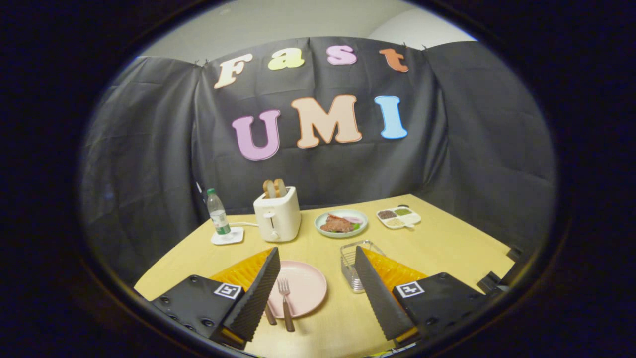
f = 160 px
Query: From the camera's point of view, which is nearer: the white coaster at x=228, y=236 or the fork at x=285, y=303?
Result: fork
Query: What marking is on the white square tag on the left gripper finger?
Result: A black square marker pattern
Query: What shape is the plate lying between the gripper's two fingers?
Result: The plate is round.
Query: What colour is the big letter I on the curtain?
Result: The letter I is light blue.
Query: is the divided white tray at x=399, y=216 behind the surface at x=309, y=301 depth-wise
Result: Yes.
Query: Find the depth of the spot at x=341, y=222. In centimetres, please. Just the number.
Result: 56.8
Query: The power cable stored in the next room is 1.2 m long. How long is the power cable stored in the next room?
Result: The power cable stored in the next room is 1.2 m long.
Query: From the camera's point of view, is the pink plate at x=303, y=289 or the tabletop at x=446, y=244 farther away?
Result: tabletop
